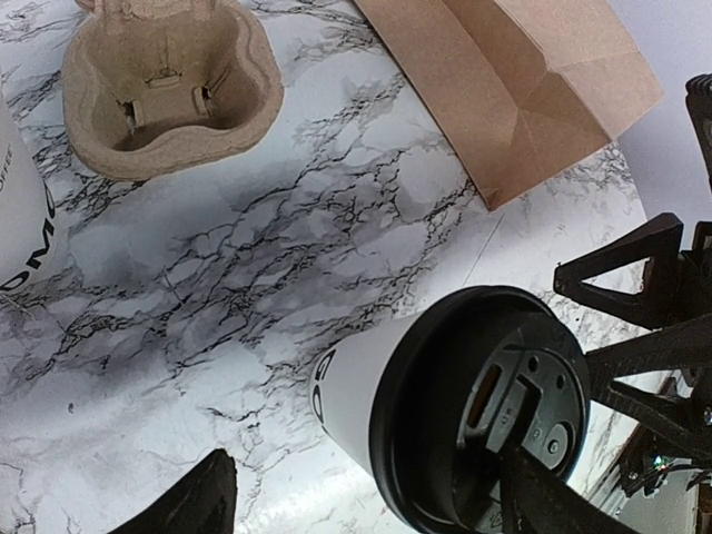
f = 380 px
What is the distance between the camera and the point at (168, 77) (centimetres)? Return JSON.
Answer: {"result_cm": 17.9}
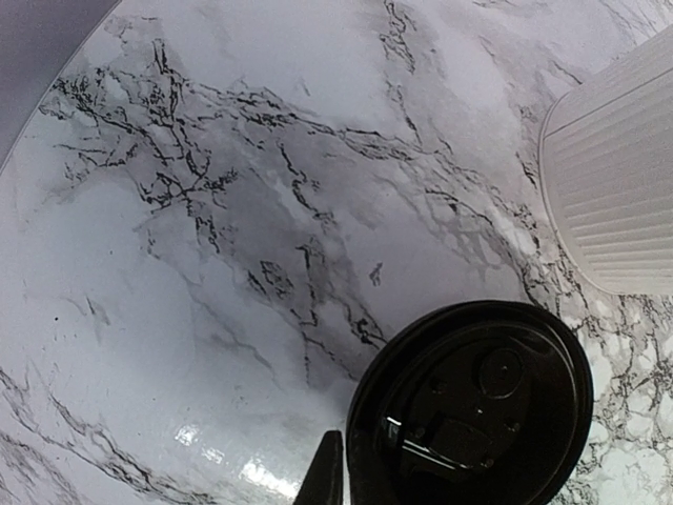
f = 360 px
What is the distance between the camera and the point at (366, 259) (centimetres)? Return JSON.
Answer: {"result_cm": 12.5}
